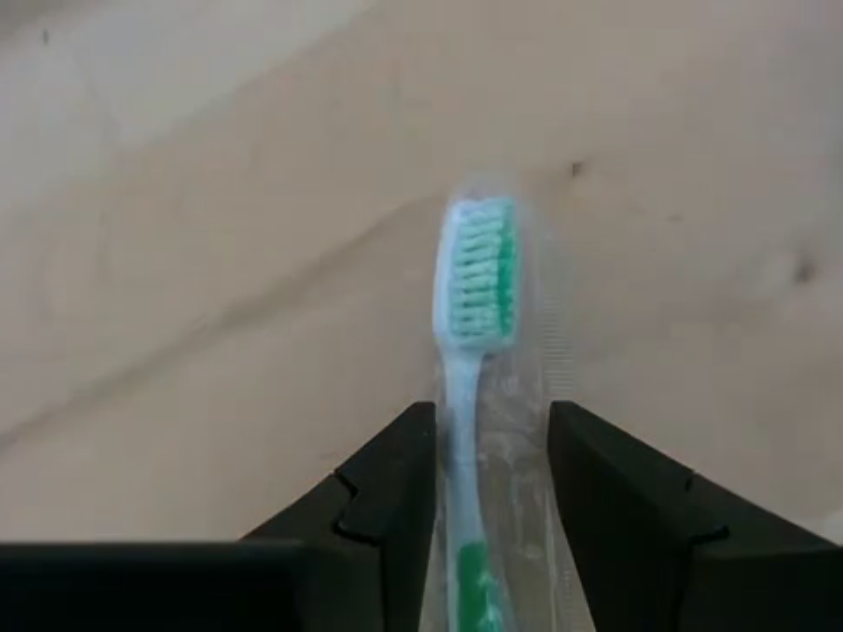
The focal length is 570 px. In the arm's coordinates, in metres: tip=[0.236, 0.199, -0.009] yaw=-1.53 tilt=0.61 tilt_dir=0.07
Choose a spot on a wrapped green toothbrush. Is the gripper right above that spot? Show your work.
Wrapped green toothbrush: pixel (478, 280)
Where the gripper would land: (489, 420)
Gap right in the picture ≈ -0.002 m
Gap up in the picture ≈ 0.024 m
Picture right, in the arm's axes = (cos(yaw), sin(yaw)) = (cos(-1.53), sin(-1.53)) = (0.041, -0.999)
Picture up, in the arm's axes = (-sin(yaw), cos(yaw)) = (0.999, 0.041)
Move = gap right × picture right + gap up × picture up = -0.002 × (0.041, -0.999) + 0.024 × (0.999, 0.041) = (0.024, 0.003) m
New position = tip + move = (0.236, 0.199) + (0.024, 0.003) = (0.260, 0.202) m
Length of the move = √(0.024² + 0.003²) = 0.024 m
Lined up (within 0.02 m)? 0.024 ≥ 0.02, so no
